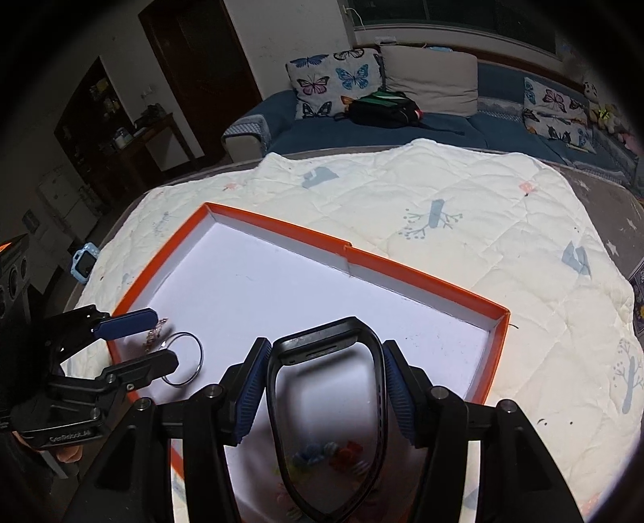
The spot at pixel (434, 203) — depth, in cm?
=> 20.8 centimeters
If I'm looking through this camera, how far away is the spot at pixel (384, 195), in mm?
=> 230 millimeters
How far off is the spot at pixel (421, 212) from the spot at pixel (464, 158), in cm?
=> 12.4 centimeters
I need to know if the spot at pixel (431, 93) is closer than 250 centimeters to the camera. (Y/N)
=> Y
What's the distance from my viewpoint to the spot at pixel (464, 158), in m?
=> 0.239 meters
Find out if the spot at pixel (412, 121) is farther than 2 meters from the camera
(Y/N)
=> N
